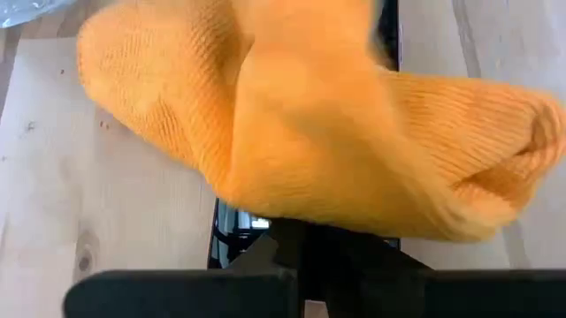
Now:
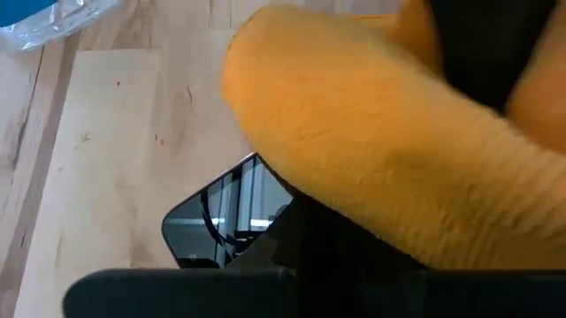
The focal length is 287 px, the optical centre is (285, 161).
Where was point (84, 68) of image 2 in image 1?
[28, 56]
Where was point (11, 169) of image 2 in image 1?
out of view
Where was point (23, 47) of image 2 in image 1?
out of view
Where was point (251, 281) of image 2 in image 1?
on the gripper
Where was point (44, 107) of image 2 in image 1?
out of view
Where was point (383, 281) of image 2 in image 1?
on the gripper
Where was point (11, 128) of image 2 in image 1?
out of view
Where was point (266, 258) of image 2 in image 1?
on the gripper
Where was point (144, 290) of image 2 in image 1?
on the gripper
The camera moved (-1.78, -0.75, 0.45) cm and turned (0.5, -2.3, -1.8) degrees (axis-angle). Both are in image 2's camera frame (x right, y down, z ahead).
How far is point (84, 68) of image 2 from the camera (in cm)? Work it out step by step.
In image 1: (28, 56)
Lens distortion: small
Without the rotation = (28, 56) rotated by (-0.5, 2.3, 1.8) degrees = (52, 55)
Parallax in x = 52 - 84 = -32 px
Pixels from centre = 52 - 285 = -233 px
Depth = (focal length * move right - pixels from centre * move ahead) / parallax = (287 * (-1.78) - (-233) * 0.45) / (-32) = (-510.86 - (-104.85)) / (-32) = -406.01 / (-32) = 12.7 cm
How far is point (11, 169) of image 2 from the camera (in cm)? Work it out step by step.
In image 1: out of view, so can't triangulate
Estimated depth: about 11.7 cm
